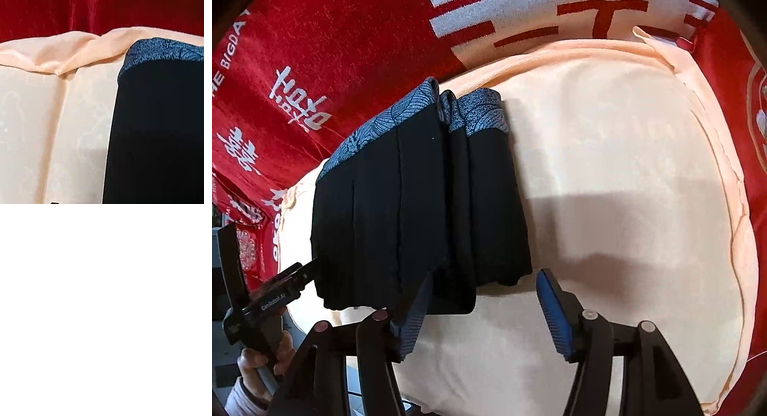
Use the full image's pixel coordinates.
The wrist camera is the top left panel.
Operator: Does the spot at pixel (136, 172) fall at a range of less than 5 cm from the camera? Write 1 for yes and 0 for no.
Robot: 0
Operator: Does the spot at pixel (43, 146) fall at a range of less than 10 cm from the camera? Write 1 for yes and 0 for no.
Robot: 0
Operator: Does the spot at pixel (13, 134) fall at a range of less than 30 cm from the camera? Write 1 for yes and 0 for no.
Robot: 1
Operator: Does the spot at pixel (186, 164) fall at a range of less than 20 cm from the camera? Write 1 for yes and 0 for no.
Robot: 1
Operator: Does the spot at pixel (133, 71) fall at a range of less than 8 cm from the camera? Write 1 for yes and 0 for no.
Robot: 0
Operator: Does the spot at pixel (197, 9) fall at a range of less than 40 cm from the camera? Write 1 for yes and 0 for no.
Robot: 1
Operator: Work out how far the spot at pixel (197, 9) is from the spot at pixel (133, 71). (Unit: centimetres) Digits only.
Robot: 12.9
Operator: Compute the depth of the spot at pixel (130, 130) in camera coordinates. (Unit: centimetres) Digits only.
Robot: 12.2
